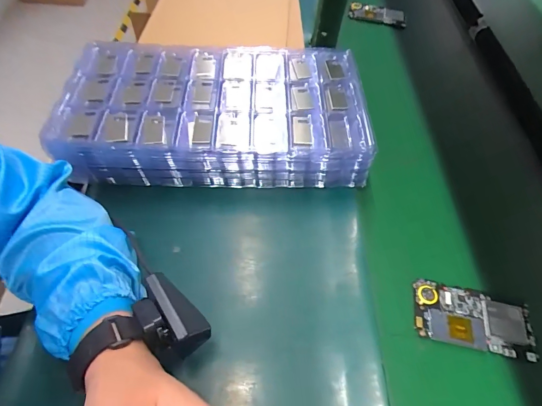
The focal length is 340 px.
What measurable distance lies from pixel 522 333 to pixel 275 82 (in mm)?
414

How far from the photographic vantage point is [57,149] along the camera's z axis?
392 millimetres

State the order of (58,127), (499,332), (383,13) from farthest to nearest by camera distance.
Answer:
(383,13)
(58,127)
(499,332)

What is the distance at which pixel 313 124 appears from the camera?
1.434 feet

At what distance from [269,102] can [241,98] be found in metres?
0.037

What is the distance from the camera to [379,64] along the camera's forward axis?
68.2 centimetres

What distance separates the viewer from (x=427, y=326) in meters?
0.364

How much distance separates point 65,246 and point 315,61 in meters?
0.394

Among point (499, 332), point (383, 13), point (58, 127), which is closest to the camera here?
point (499, 332)

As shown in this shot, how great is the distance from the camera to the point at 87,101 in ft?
1.442

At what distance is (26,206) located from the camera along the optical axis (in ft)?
1.056

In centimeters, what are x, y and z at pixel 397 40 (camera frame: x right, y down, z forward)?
(25.3, -32.7, 68.7)

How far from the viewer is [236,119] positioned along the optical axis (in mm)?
426

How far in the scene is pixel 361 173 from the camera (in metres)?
0.429

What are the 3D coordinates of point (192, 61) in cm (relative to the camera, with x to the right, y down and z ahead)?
(-11.3, -20.5, 49.4)

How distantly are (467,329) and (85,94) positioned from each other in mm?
534

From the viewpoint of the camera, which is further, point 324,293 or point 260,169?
point 260,169

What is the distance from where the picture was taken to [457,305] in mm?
378

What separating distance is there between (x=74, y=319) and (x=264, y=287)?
183 mm

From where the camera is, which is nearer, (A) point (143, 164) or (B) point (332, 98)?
(A) point (143, 164)

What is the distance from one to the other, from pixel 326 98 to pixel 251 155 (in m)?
0.140

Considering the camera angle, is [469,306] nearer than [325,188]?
Yes

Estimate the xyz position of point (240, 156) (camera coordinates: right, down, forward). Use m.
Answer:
(-0.035, -0.054, 0.400)
